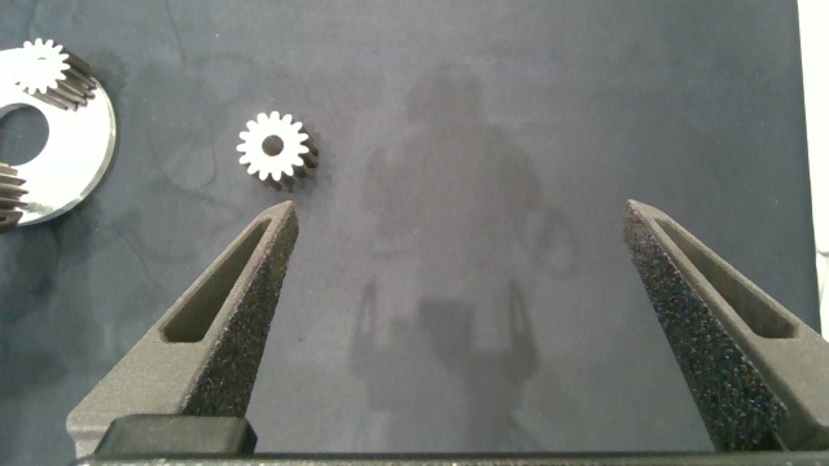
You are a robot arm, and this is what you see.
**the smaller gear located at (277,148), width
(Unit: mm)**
around 49 mm

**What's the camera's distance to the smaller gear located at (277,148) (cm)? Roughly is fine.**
around 31 cm

